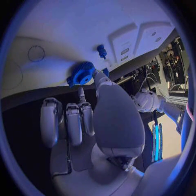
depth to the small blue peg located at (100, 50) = 3.3 in
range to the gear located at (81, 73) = 4.4 in
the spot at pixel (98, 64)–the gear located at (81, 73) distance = 2.3 in
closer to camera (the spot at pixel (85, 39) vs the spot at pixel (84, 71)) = the spot at pixel (85, 39)
